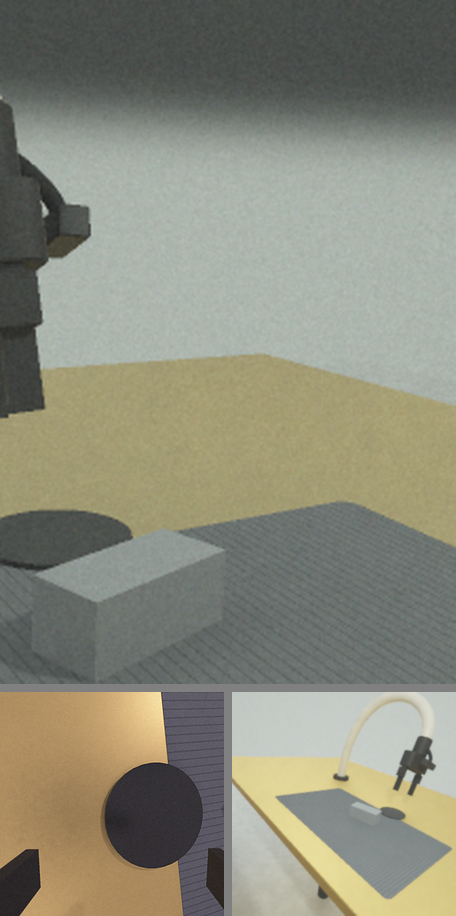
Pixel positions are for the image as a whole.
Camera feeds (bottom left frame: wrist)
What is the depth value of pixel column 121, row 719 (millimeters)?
~187 millimetres
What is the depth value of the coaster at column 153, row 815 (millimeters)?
~195 millimetres
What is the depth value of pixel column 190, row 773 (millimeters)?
~205 millimetres
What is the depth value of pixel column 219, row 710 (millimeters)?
~208 millimetres
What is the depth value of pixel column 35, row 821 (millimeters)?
~177 millimetres
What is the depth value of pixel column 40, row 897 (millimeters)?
~182 millimetres
